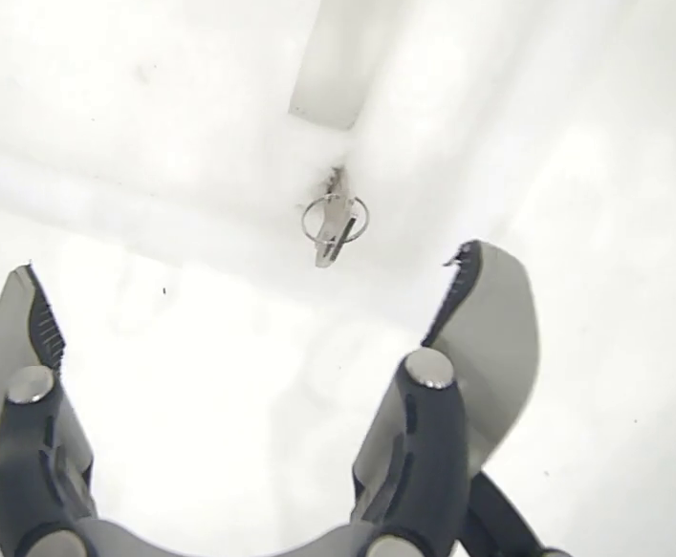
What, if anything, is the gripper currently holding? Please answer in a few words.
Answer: Nothing; it is empty.
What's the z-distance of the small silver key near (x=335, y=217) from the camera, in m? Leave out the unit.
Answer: 0.152
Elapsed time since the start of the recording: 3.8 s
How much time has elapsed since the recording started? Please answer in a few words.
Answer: 3.8 seconds
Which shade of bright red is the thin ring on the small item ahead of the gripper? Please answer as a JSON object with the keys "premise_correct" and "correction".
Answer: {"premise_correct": false, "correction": "The ring is not red; it is silver-coloured."}
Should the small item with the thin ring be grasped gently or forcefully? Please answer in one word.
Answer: Gently
